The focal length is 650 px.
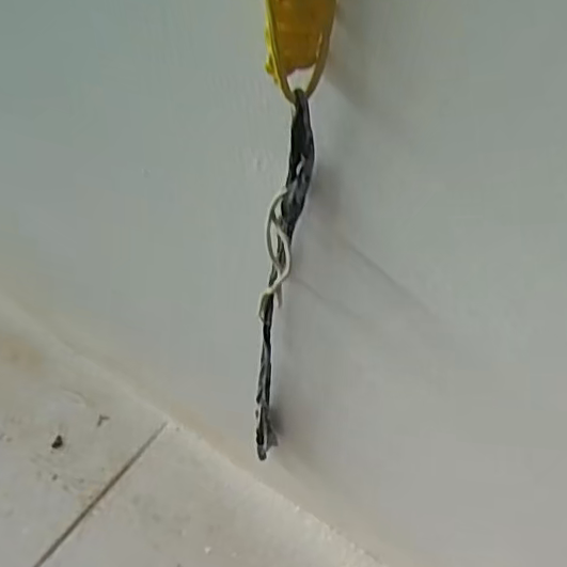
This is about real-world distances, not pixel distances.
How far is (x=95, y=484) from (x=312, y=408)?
254mm

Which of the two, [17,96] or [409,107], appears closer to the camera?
[409,107]

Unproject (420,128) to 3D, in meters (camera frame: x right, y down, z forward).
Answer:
(0.051, -0.058, 0.244)

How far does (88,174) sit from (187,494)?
1.378 feet

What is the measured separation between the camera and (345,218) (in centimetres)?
29.7

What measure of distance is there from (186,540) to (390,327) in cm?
33.2

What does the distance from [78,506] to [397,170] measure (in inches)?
18.01

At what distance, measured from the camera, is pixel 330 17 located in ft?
0.744

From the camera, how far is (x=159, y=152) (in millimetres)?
842

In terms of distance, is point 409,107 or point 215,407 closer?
point 409,107

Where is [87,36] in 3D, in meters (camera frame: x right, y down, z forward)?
(-0.239, -0.300, 0.793)

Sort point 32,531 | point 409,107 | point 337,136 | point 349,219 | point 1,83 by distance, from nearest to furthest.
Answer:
point 409,107 → point 337,136 → point 349,219 → point 32,531 → point 1,83

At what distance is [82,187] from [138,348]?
230 millimetres

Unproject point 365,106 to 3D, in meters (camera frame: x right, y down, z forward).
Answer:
(0.031, -0.067, 0.248)

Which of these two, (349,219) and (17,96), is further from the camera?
(17,96)

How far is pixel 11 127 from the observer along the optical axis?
0.729m

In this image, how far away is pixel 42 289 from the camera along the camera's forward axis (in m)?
0.707

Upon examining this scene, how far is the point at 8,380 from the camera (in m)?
0.648

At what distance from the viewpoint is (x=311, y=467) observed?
509 millimetres

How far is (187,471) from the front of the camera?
59.6 cm

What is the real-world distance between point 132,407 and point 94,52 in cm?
44.2

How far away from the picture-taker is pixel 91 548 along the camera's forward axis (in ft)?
1.821

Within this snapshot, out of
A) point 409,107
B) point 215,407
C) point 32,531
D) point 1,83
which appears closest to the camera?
point 409,107
